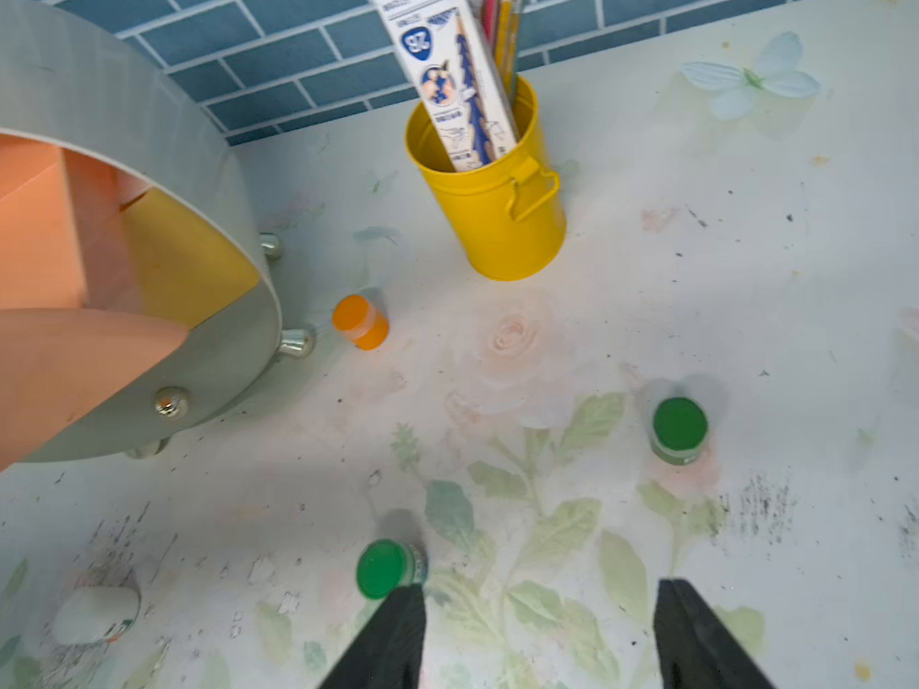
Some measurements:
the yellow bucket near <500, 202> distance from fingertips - 26 centimeters
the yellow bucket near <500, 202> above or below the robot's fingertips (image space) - above
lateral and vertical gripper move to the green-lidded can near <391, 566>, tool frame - 9 centimeters left; 16 centimeters down
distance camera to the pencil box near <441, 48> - 27 centimeters
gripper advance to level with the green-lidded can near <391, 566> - 13 centimeters
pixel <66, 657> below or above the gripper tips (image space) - below
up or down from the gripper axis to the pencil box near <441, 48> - up
